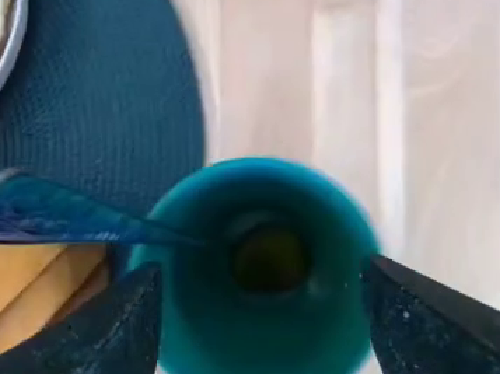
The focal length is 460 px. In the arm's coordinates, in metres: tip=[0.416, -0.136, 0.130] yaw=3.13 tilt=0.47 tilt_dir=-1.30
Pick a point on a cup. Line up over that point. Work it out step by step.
Cup: pixel (264, 341)
Going straight down, the gripper lands at: (267, 268)
Offset right in the image ≈ 0.000 m
Offset up in the image ≈ -0.026 m
Image right, in the arm's axes = (cos(yaw), sin(yaw)) = (cos(3.13), sin(3.13)) = (-1.000, 0.012)
Image up, in the arm's axes = (-sin(yaw), cos(yaw)) = (-0.012, -1.000)
Move = offset right × image right + offset up × image up = 0.000 × (-1.000, 0.012) + (-0.026) × (-0.012, -1.000) = (0.000, 0.026) m
New position = tip + move = (0.416, -0.136) + (0.000, 0.026) = (0.416, -0.110) m
Distance to move = √(0.000² + 0.026²) = 0.026 m
Already lined up (within 0.02 m)? 0.026 ≥ 0.02, so no
